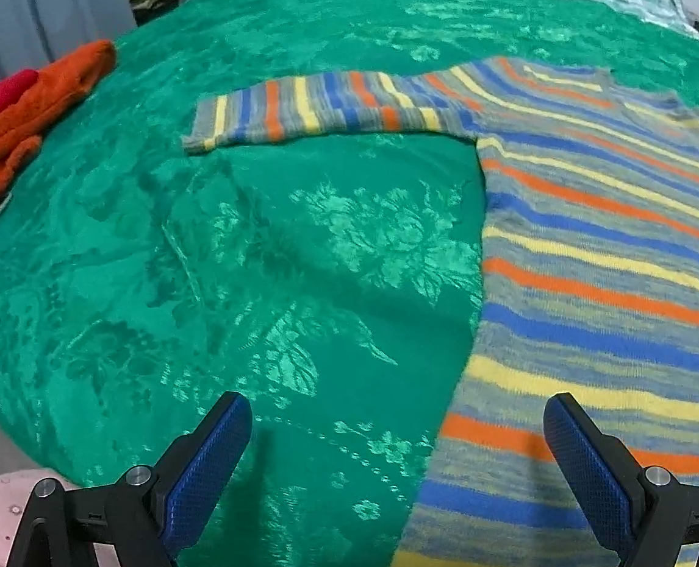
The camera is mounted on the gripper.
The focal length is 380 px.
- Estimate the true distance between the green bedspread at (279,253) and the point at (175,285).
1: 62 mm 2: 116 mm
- 1
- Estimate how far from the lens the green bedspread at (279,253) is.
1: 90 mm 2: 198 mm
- 2
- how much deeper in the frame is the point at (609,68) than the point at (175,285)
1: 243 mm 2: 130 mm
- 2
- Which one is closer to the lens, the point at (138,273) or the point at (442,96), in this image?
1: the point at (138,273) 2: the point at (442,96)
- 1
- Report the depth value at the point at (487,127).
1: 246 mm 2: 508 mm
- 1
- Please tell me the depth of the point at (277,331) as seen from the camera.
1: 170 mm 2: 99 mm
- 1
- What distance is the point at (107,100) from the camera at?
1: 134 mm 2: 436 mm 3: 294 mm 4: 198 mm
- 2
